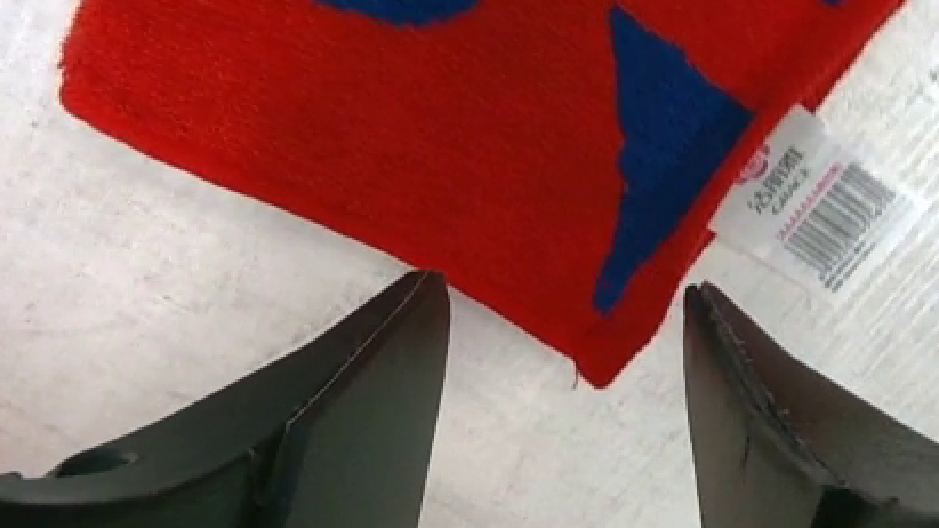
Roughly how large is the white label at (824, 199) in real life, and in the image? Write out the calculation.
Actual span ≈ 2.8 cm
Edge pixels: (771, 266), (856, 159)
Span in the image = √((856 − 771)² + (266 − 159)²) = 137 px
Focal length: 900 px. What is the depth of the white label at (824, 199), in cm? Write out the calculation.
Depth = focal length × actual span ÷ span in the image = 900 × 2.8 ÷ 137 = 18.4 cm
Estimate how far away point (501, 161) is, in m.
0.17
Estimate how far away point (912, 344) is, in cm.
20.0
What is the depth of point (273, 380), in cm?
9.9
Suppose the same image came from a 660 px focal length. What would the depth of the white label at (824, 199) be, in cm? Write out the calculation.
Depth = focal length × actual span ÷ span in the image = 660 × 2.8 ÷ 137 = 13.5 cm
